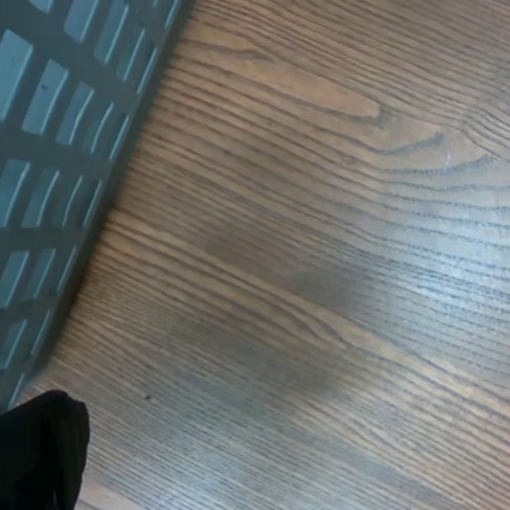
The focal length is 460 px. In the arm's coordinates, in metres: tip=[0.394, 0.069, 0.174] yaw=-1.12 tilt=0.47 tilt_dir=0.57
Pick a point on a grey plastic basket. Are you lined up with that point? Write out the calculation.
Grey plastic basket: pixel (0, 87)
Where the gripper would land: (314, 314)
Gap right in the image ~ -0.093 m
Gap up in the image ~ 0.084 m
Image right, in the arm's axes = (cos(yaw), sin(yaw)) = (cos(-1.12), sin(-1.12)) = (0.436, -0.900)
Image up, in the arm's axes = (-sin(yaw), cos(yaw)) = (0.900, 0.436)
Move = gap right * image right + gap up * image up = -0.093 * (0.436, -0.900) + 0.084 * (0.900, 0.436) = (0.035, 0.120) m
Goal = tip + move = (0.394, 0.069) + (0.035, 0.120) = (0.429, 0.189) m
Length of the move = sqrt(0.035**2 + 0.120**2) = 0.125 m
Lined up (within 0.02 m)? 0.125 >= 0.02, so no
